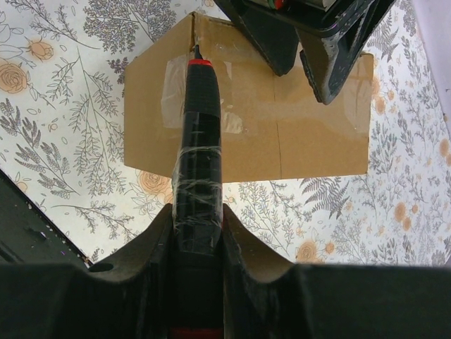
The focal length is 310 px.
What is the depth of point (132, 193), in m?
0.350
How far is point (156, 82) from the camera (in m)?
0.250
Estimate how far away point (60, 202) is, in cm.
31.5
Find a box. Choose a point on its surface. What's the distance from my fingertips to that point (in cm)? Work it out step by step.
Where the fingertips would meet: pixel (196, 210), depth ≈ 14.9 cm
Box: pixel (291, 138), depth ≈ 24.2 cm
Forward = object depth − fingertip depth = 24.2 − 14.9 = 9.3 cm
Right of the fingertips ≈ 7.5 cm
Down from the fingertips ≈ -4.6 cm
Distance = √(forward² + right² + down²) = √(9.3² + 7.5² + (-4.6)²) = 12.8 cm
